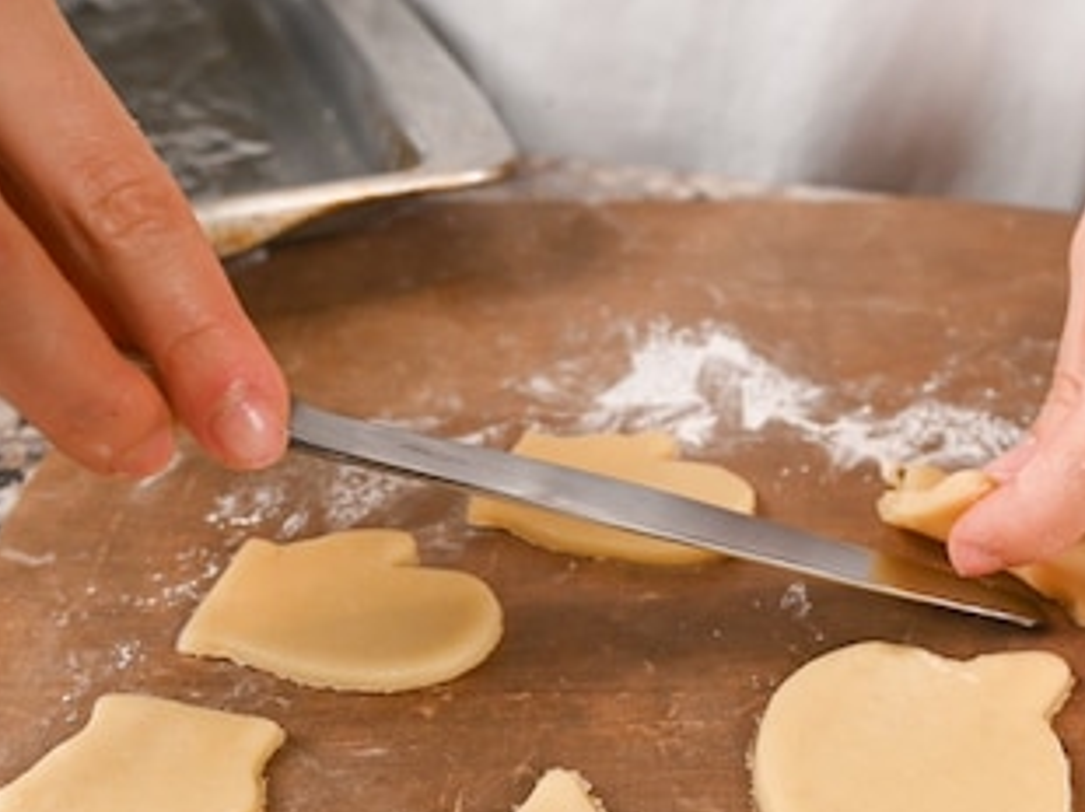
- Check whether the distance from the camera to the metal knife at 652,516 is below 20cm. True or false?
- False
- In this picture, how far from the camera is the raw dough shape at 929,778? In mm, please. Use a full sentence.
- The distance from the camera to the raw dough shape at 929,778 is 409mm.
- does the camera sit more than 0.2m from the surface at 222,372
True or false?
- True
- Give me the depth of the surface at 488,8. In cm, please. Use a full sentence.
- The camera is separated from the surface at 488,8 by 59.1cm.
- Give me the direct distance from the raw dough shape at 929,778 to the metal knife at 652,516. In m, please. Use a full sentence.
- A straight line from the raw dough shape at 929,778 to the metal knife at 652,516 would be 0.068m long.
